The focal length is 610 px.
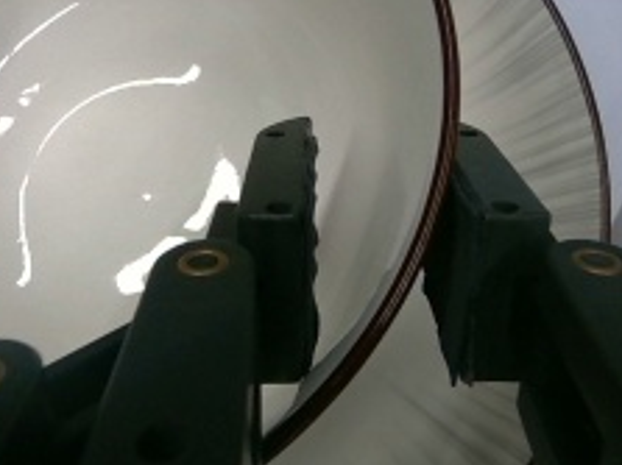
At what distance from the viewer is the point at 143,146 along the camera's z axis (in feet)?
0.49

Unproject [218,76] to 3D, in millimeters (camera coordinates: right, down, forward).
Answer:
(-22, -37, 144)

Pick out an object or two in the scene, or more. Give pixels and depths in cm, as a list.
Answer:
- bowl (82, 73): 14.9 cm
- saucer (525, 73): 12.1 cm

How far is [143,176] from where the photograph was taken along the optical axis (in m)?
0.15

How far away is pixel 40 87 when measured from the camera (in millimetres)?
150

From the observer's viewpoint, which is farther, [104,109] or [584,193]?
[104,109]

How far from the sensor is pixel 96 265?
0.14 m

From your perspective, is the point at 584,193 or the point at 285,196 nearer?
the point at 285,196

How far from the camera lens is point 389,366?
0.404ft

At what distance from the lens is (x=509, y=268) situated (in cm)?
7.4

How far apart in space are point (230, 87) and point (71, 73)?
4.1 cm

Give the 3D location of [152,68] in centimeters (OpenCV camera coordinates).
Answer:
(-3.9, -4.1, 14.8)

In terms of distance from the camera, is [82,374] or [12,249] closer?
[82,374]

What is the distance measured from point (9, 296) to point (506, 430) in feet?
0.37

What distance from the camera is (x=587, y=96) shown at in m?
0.11

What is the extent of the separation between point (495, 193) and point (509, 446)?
47 millimetres

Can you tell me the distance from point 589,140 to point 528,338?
0.183 ft

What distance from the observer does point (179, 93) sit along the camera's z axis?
148 mm
